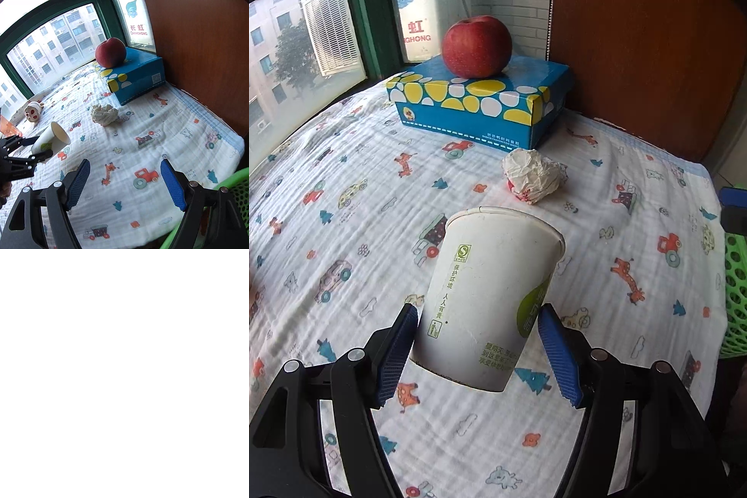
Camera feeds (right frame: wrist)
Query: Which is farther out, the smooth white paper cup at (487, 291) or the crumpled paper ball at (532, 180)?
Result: the crumpled paper ball
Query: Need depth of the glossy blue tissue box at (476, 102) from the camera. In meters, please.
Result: 0.226 m
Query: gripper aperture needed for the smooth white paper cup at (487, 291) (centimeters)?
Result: 5.5 cm
